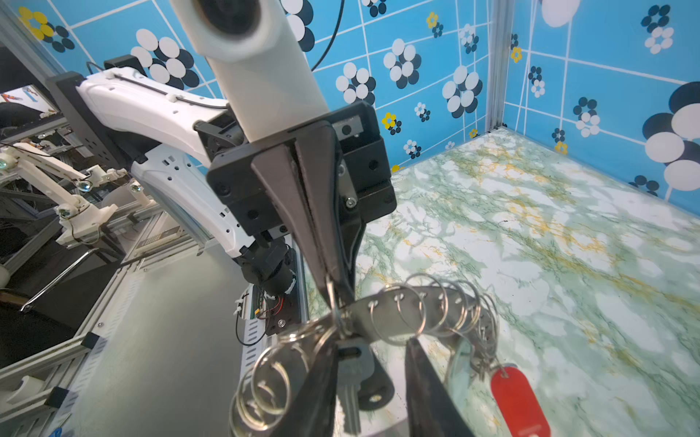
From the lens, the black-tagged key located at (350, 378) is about 0.10 metres away.
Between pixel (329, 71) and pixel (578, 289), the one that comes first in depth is pixel (578, 289).
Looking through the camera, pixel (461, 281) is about 0.46 metres away.
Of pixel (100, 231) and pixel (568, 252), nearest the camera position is pixel (568, 252).
